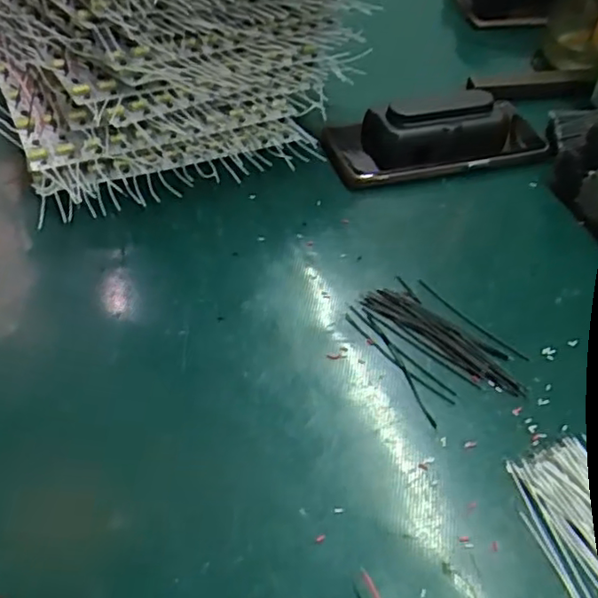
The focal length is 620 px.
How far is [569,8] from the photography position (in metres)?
0.567

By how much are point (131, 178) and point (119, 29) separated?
96 mm

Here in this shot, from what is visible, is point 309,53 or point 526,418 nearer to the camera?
point 526,418

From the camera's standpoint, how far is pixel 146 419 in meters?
0.313

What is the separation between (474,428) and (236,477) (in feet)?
0.399

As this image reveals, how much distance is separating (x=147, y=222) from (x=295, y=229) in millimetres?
98

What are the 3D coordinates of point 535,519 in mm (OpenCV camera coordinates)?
(107, 100, 280)

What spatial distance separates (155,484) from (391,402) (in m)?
0.124

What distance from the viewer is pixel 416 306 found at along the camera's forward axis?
0.359 metres

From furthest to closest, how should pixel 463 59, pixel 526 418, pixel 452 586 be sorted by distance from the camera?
pixel 463 59 > pixel 526 418 > pixel 452 586

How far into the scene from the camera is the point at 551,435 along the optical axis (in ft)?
1.009

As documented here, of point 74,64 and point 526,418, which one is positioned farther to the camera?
point 74,64

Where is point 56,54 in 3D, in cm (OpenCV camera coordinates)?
(-17.8, -17.9, 45.2)

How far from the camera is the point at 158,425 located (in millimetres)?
310

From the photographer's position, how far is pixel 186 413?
31.4cm

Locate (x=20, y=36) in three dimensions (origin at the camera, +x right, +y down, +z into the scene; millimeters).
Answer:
(-218, -205, 484)

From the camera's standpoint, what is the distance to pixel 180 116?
0.434 meters

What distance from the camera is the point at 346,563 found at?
263 mm

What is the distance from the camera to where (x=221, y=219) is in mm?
419

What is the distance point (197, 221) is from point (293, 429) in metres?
0.172

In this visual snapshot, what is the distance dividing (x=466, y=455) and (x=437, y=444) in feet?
0.047

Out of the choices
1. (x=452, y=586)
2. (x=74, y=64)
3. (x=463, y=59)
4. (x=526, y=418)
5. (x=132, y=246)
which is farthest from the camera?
(x=463, y=59)

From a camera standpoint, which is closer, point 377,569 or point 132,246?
point 377,569
